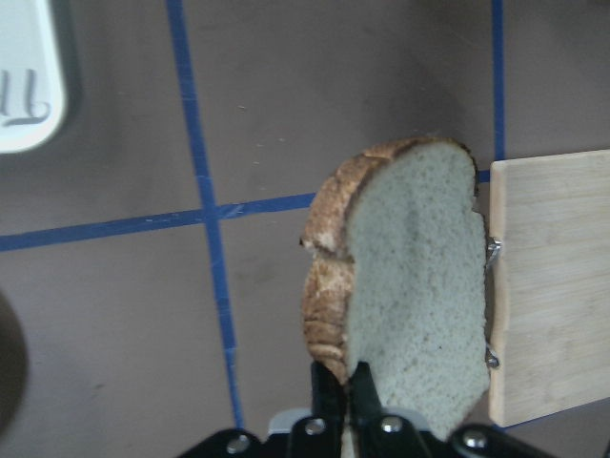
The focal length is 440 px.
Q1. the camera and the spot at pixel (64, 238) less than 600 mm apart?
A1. Yes

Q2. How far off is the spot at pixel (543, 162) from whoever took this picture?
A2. 356 mm

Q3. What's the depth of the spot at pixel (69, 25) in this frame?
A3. 261 mm

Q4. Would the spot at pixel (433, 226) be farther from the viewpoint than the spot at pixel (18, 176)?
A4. No

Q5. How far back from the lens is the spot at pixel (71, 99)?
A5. 270 mm

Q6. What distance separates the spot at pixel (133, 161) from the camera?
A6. 286 mm

